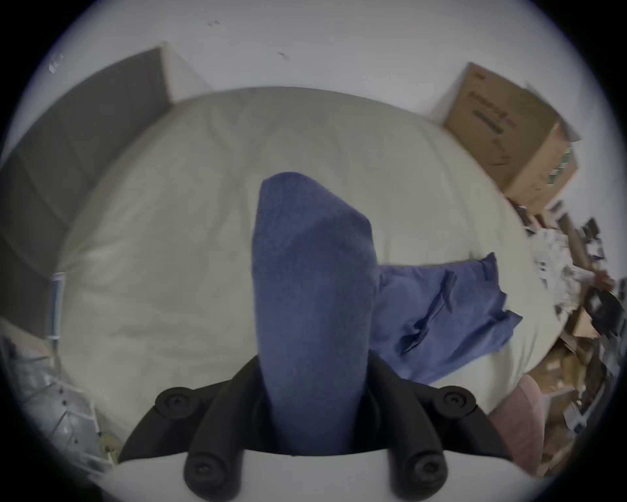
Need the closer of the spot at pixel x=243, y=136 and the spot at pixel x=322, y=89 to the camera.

the spot at pixel x=243, y=136

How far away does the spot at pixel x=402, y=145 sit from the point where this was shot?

0.418 meters

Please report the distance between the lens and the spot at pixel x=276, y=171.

0.316 meters

